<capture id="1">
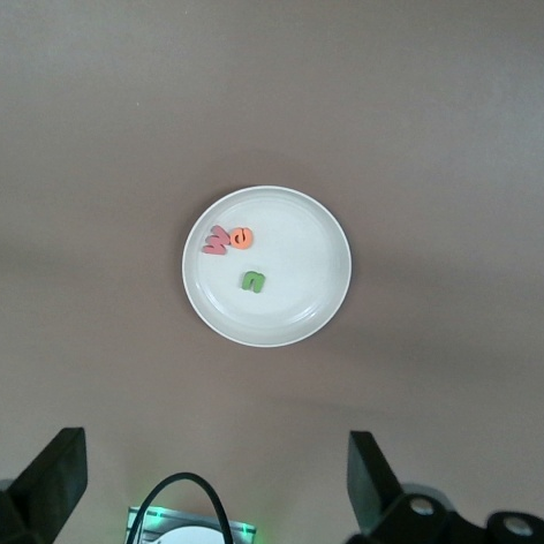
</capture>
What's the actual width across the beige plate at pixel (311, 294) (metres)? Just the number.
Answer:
0.198
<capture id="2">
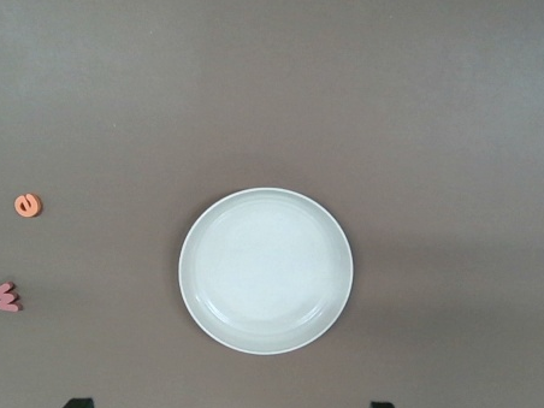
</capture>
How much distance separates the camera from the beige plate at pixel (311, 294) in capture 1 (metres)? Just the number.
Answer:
0.551
